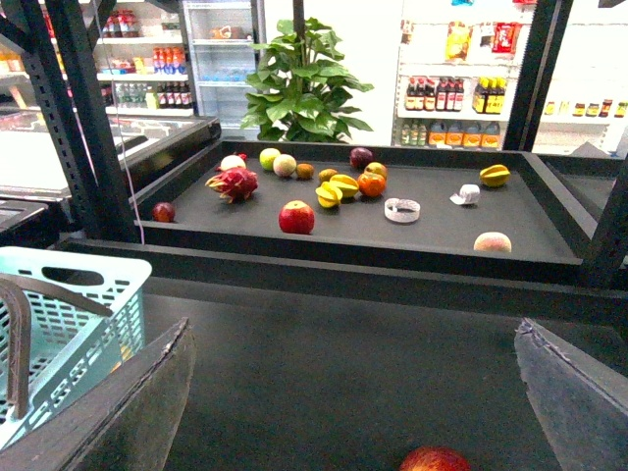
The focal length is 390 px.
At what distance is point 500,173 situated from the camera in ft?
4.218

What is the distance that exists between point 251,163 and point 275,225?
52.3 centimetres

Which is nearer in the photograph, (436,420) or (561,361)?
(561,361)

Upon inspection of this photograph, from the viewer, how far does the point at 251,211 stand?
3.736 ft

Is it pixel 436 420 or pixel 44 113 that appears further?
pixel 44 113

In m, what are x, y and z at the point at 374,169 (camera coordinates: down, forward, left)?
(-0.232, 1.275, -0.195)

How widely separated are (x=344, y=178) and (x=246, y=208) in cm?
31.4

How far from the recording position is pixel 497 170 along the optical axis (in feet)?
4.295

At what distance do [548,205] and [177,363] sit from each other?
1.250 meters

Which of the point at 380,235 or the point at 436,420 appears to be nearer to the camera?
the point at 436,420

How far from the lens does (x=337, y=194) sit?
1.132m

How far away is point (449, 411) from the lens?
0.573 m

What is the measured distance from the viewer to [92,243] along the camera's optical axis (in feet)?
2.805

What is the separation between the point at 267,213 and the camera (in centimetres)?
112.6

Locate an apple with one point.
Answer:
(435, 459)

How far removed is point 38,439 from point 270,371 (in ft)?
1.996

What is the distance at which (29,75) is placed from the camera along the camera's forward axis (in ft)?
2.425

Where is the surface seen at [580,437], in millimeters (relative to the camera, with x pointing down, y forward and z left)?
(39, 77, -53)
